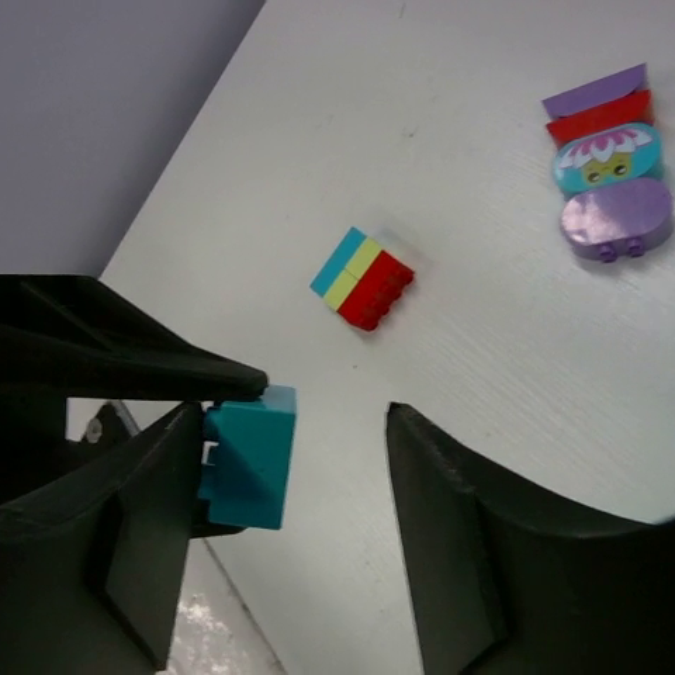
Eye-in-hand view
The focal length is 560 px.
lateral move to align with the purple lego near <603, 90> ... right 20.2 cm
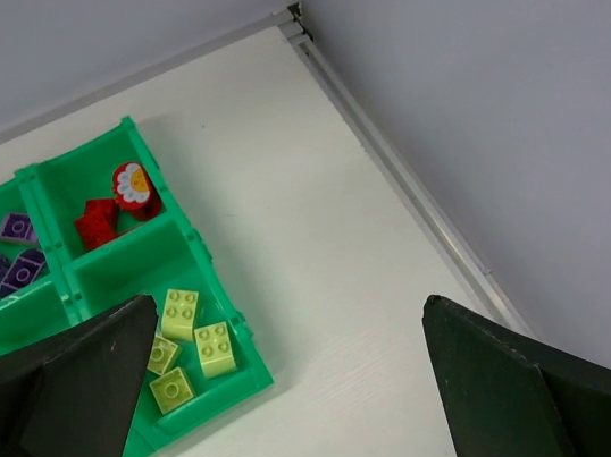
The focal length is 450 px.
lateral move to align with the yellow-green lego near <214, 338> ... left 7.0 cm
